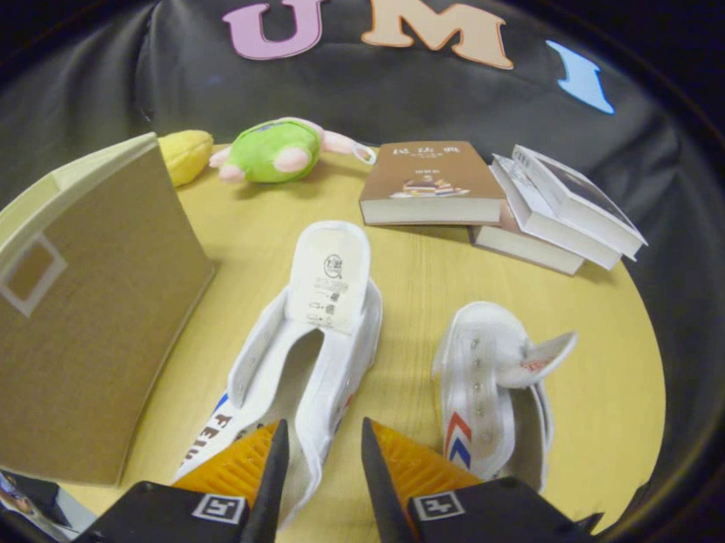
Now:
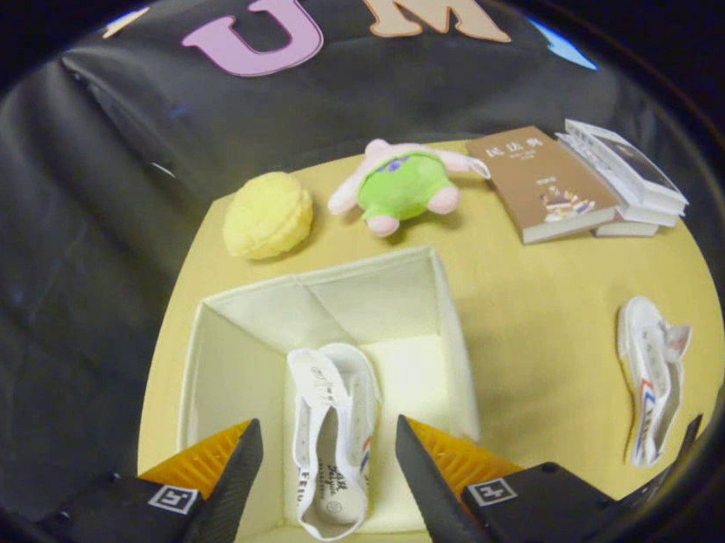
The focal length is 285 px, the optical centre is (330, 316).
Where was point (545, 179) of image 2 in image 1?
[426, 170]
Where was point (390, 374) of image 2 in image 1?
hidden
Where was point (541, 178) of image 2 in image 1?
[423, 169]
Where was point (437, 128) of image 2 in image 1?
[384, 139]
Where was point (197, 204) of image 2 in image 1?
hidden
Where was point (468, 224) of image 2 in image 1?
[320, 198]
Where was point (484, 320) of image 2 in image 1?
[260, 271]
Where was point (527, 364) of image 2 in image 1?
hidden
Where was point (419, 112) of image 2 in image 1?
[372, 120]
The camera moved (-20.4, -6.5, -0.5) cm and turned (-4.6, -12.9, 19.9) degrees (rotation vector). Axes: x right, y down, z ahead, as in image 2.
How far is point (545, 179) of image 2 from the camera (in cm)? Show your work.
Match in image 1: (426, 170)
Lens distortion: too large to triangulate
Estimated depth ≈ 28.1 cm
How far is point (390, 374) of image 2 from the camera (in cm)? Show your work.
Match in image 1: hidden, so can't triangulate
Estimated depth ≈ 30.4 cm
